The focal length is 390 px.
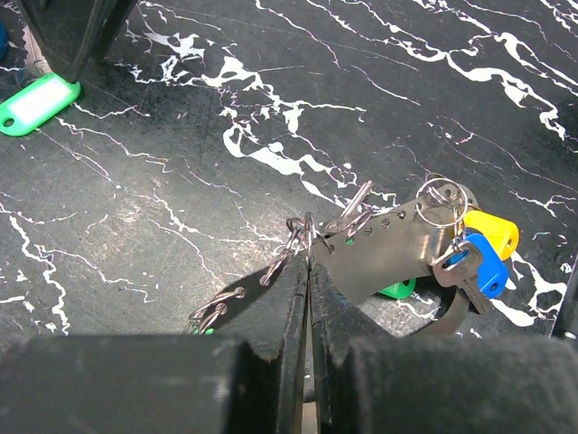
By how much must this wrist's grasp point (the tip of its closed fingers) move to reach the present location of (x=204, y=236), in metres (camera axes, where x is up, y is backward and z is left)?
(0.009, -0.058, 0.051)

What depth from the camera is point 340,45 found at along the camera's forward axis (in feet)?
0.875

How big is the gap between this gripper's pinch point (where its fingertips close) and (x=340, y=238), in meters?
0.028

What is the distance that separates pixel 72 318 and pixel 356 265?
0.133 metres

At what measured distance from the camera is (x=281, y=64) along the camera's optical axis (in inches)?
10.05

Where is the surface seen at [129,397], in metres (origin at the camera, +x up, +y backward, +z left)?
(-0.014, -0.031, 0.012)

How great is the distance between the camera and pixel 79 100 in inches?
9.11

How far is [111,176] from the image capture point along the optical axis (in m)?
0.215

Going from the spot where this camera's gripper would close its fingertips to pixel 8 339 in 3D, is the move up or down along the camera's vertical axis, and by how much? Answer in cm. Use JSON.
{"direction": "down", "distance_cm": 3.6}

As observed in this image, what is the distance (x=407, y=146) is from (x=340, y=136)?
1.71 inches

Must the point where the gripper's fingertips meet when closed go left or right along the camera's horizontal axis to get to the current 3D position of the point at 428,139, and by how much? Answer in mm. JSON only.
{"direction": "right", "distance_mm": 81}

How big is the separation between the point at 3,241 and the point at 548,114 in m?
0.339

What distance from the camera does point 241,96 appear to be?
243 mm

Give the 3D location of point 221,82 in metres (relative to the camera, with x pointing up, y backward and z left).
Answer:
(0.083, -0.246, 0.041)

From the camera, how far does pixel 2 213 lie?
0.665 ft

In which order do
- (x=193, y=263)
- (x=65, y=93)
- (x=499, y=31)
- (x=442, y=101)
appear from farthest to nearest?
(x=499, y=31) → (x=442, y=101) → (x=65, y=93) → (x=193, y=263)

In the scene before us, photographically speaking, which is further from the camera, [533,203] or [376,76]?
[376,76]

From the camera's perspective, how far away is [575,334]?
20.5 centimetres

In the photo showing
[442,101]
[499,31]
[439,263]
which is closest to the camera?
[439,263]

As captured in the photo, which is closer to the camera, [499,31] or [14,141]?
[14,141]

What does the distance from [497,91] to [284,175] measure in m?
0.167

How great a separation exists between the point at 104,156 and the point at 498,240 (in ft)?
0.698

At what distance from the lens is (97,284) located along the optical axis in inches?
7.60

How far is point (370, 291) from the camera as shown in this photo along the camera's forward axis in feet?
0.564

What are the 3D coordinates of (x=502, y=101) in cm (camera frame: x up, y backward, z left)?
(8.0, -26.1, -14.9)

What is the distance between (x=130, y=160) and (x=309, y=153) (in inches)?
3.93

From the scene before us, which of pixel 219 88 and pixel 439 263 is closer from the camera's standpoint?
pixel 439 263
